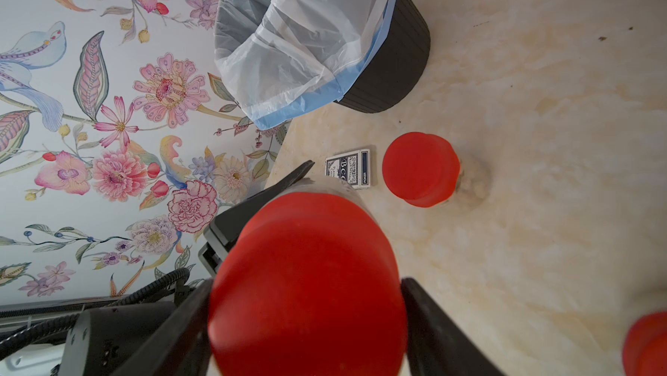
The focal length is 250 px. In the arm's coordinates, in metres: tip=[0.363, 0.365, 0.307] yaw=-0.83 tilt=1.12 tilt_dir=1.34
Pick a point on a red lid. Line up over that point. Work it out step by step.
Red lid: at (419, 166)
Spot straight below the gripper: (512, 275)
Error right in the image ≈ -0.025 m
Error up in the image ≈ 0.093 m
Image right, in the arm's axes = (cos(yaw), sin(yaw)) = (cos(-0.83), sin(-0.83)) = (0.675, -0.738)
Image up, in the arm's axes = (-sin(yaw), cos(yaw)) = (0.738, 0.675)
Move = error right × image right + error up × image up = -0.025 × (0.675, -0.738) + 0.093 × (0.738, 0.675) = (0.052, 0.081) m
Goal = tip + move = (0.363, 0.365) + (0.052, 0.081) = (0.415, 0.446) m
Distance to move = √(0.052² + 0.081²) = 0.096 m
Lined up already (within 0.02 m)? 0.096 ≥ 0.02, so no
